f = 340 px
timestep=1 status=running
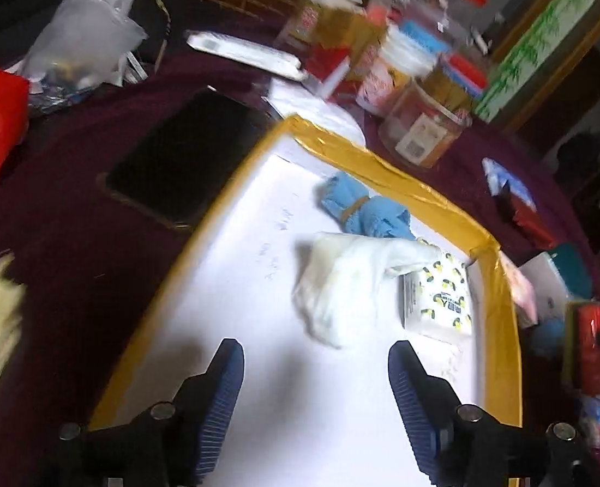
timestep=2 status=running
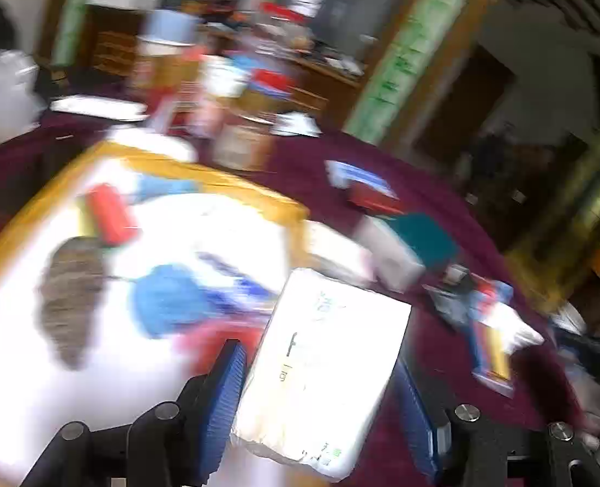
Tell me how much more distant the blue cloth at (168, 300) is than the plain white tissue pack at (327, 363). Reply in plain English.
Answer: The blue cloth at (168, 300) is farther from the camera than the plain white tissue pack at (327, 363) by 11.2 cm.
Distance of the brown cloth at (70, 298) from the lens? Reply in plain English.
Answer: The distance from the camera to the brown cloth at (70, 298) is 16.9 cm.
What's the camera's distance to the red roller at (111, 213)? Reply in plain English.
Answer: Along the camera's viewing axis, the red roller at (111, 213) is 24.1 cm out.
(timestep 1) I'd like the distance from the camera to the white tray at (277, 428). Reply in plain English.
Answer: The white tray at (277, 428) sits 15.4 cm from the camera.
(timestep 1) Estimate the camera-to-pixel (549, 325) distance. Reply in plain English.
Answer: The z-distance from the camera to pixel (549, 325) is 27.0 cm.
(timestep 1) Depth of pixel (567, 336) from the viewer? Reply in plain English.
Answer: Pixel (567, 336) has a depth from the camera of 21.3 cm.
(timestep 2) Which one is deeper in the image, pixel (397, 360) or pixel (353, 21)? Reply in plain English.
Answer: Of pixel (353, 21) and pixel (397, 360), the one sitting further away is pixel (353, 21).
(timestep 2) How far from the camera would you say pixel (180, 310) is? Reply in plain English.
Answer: Pixel (180, 310) sits 21.5 cm from the camera.
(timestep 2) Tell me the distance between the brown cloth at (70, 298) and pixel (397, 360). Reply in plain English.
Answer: The straight-line distance between the brown cloth at (70, 298) and pixel (397, 360) is 18.6 cm.
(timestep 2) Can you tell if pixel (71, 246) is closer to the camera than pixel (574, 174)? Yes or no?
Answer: yes
